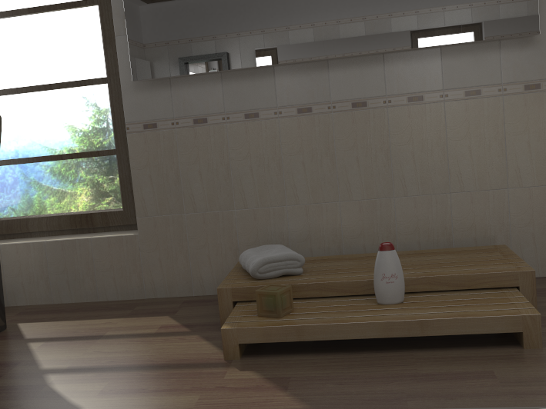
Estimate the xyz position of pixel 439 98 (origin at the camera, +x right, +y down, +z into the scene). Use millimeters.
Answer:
(902, -576, 3771)

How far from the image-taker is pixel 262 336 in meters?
2.87

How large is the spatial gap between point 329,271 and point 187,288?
3.42ft

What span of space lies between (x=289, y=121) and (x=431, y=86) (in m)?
0.79

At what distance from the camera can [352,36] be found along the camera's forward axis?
3702 mm

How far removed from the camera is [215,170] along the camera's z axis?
13.0 feet

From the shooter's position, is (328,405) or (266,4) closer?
(328,405)

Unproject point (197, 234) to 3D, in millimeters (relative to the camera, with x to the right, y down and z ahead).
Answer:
(-448, 180, 4030)

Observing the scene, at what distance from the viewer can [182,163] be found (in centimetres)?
398

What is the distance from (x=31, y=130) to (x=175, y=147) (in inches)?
40.2

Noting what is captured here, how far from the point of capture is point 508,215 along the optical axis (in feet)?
12.5

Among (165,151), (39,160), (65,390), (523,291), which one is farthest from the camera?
(39,160)

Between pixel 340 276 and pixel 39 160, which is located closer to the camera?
pixel 340 276

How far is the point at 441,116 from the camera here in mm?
3781

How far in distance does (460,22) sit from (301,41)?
0.83m

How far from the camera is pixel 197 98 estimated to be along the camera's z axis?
3926 mm

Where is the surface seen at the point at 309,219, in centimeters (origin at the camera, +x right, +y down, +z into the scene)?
(21, 9, 394)

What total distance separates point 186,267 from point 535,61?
2242 millimetres

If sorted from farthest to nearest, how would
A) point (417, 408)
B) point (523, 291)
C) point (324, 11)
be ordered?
point (324, 11) > point (523, 291) > point (417, 408)

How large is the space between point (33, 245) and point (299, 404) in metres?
2.41

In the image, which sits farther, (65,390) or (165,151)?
(165,151)

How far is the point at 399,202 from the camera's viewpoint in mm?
3868

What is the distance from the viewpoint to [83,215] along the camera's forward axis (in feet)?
14.0
